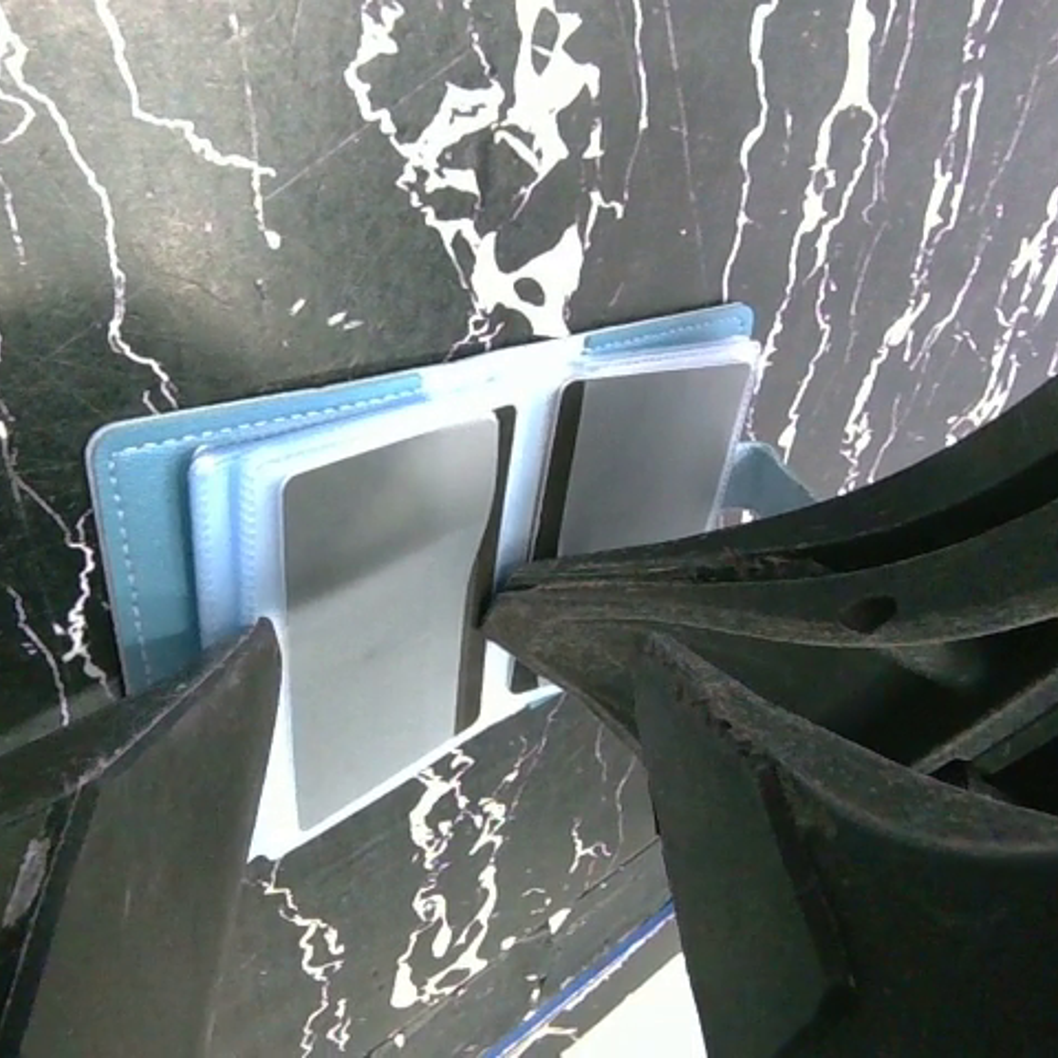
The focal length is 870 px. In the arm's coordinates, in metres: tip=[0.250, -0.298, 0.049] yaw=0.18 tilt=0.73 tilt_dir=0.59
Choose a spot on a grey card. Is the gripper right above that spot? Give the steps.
Grey card: pixel (386, 523)
Where the gripper would land: (373, 578)
Error right in the image ≈ 0.004 m
Error up in the image ≈ 0.011 m
Image right, in the arm's axes = (cos(yaw), sin(yaw)) = (cos(0.18), sin(0.18)) = (0.984, 0.179)
Image up, in the arm's axes = (-sin(yaw), cos(yaw)) = (-0.179, 0.984)
Move = error right × image right + error up × image up = 0.004 × (0.984, 0.179) + 0.011 × (-0.179, 0.984) = (0.002, 0.012) m
Goal = tip + move = (0.250, -0.298) + (0.002, 0.012) = (0.252, -0.286) m
Distance to move = √(0.002² + 0.012²) = 0.012 m
Lined up (within 0.02 m)? 0.012 < 0.02, so yes
